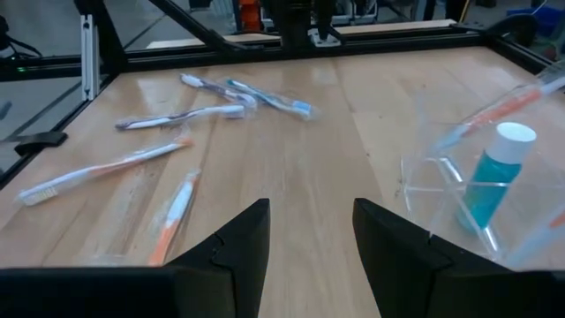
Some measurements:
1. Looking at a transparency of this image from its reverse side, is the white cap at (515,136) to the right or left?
left
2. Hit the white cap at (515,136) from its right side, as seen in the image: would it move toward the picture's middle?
yes
